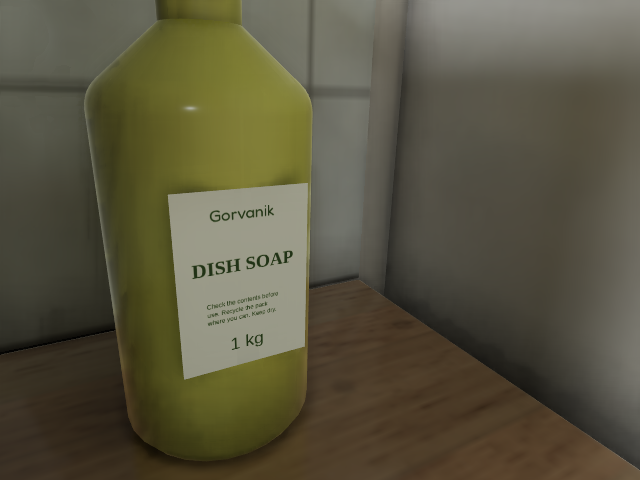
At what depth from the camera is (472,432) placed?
0.21 meters

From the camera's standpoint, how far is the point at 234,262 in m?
0.16

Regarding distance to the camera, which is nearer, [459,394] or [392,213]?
[459,394]

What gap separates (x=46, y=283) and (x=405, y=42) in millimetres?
295

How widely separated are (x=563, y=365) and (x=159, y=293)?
225 mm

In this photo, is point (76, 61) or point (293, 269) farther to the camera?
point (76, 61)

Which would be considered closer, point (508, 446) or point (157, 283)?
point (157, 283)

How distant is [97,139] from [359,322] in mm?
207

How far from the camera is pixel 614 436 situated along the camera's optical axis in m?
0.23

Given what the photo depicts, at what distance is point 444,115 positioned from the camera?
0.31m

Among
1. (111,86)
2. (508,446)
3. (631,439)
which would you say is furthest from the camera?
(631,439)

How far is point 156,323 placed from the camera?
164 millimetres

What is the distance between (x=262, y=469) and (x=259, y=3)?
25.8 cm

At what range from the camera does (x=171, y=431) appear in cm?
18.0

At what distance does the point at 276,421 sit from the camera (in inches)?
7.62

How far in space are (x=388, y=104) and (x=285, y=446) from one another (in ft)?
0.83

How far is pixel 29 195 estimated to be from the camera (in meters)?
0.24

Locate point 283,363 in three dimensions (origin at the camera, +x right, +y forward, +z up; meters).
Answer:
(-0.016, 0.187, -0.053)

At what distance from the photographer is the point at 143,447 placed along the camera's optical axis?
19.5cm

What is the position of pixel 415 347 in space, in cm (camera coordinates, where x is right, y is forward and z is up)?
(6.0, 27.7, -6.8)

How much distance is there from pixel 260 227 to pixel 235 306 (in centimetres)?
3.1

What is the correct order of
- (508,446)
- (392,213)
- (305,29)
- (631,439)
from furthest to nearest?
(392,213) > (305,29) > (631,439) > (508,446)

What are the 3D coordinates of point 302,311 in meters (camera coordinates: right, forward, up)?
(-0.007, 0.179, -0.029)
